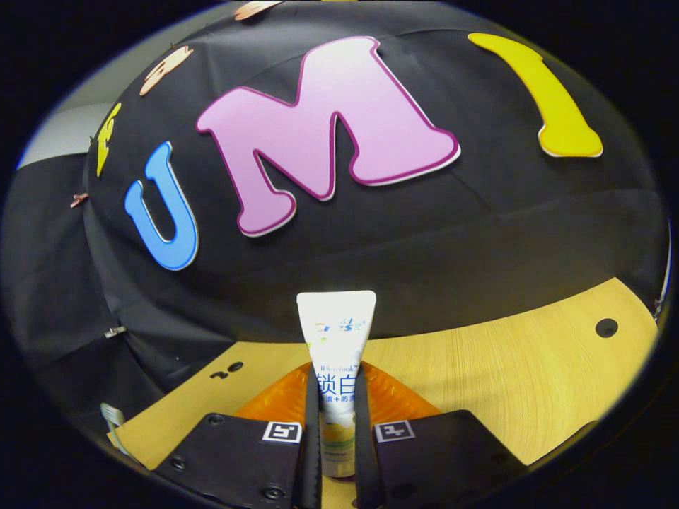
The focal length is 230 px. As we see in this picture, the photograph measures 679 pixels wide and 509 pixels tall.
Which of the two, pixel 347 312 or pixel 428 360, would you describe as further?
pixel 428 360

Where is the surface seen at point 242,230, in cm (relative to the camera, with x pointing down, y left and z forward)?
(-4.8, 16.5, 36.3)

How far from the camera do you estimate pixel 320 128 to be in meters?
0.253

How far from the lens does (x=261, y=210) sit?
0.334 meters

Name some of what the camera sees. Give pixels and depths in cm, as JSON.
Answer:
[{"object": "toothpaste tube", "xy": [336, 339], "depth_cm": 12.0}]

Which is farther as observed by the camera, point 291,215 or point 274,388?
point 291,215

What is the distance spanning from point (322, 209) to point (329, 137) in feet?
0.376

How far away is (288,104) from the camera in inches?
9.53

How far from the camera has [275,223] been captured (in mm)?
340

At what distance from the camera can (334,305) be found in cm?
12.7

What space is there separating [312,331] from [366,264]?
8.92 inches

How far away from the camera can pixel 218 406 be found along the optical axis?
0.352 meters

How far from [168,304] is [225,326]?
0.862 ft

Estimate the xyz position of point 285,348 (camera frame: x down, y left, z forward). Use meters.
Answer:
(0.290, 0.145, 0.552)

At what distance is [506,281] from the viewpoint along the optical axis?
0.287 metres

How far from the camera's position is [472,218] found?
10.22 inches

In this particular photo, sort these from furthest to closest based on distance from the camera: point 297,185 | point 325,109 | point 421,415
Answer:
point 297,185 → point 325,109 → point 421,415

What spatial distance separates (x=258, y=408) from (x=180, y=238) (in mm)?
480
